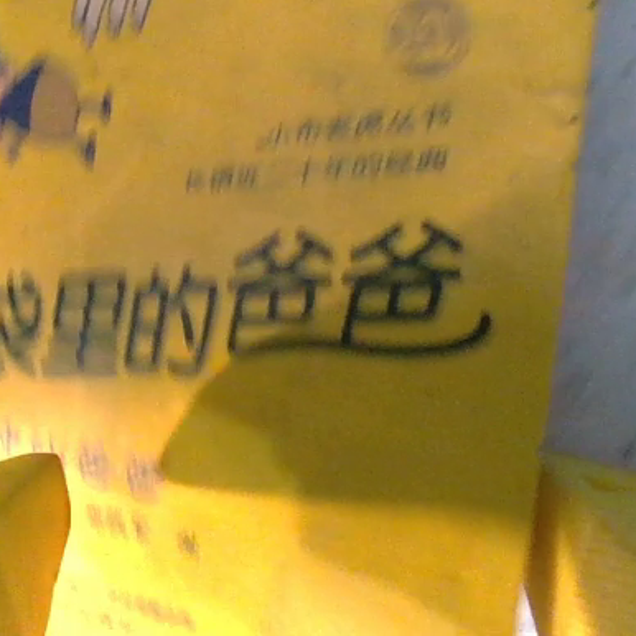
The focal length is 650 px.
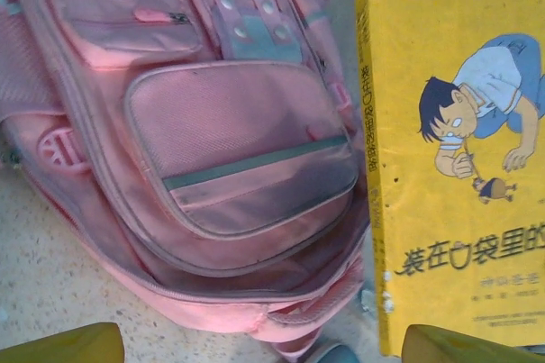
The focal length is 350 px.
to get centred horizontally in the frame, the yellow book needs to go left.
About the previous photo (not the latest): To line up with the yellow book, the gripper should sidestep left.
